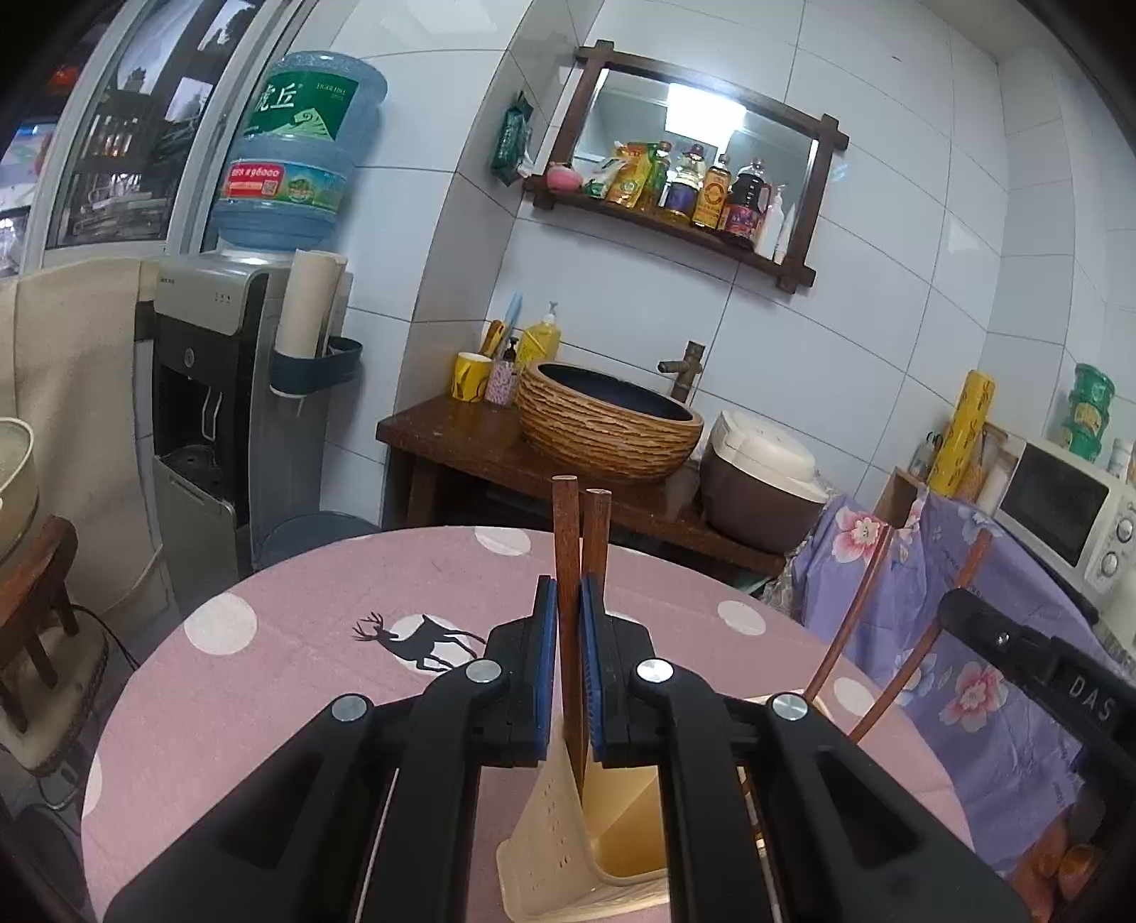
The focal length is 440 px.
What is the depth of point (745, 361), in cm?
105.0
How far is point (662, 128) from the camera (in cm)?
86.6
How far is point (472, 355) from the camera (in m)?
1.019
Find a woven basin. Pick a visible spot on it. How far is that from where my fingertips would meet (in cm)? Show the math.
Where the fingertips would meet: at (568, 590), depth ~ 13.1 cm
Woven basin: at (593, 421), depth ~ 72.2 cm
Ahead = object depth - fingertip depth = 72.2 - 13.1 = 59.1 cm
Right of the fingertips ~ 4.1 cm
Down from the fingertips ~ -12.7 cm
Distance = sqrt(ahead**2 + right**2 + down**2) = sqrt(59.1**2 + 4.1**2 + (-12.7)**2) = 60.6 cm
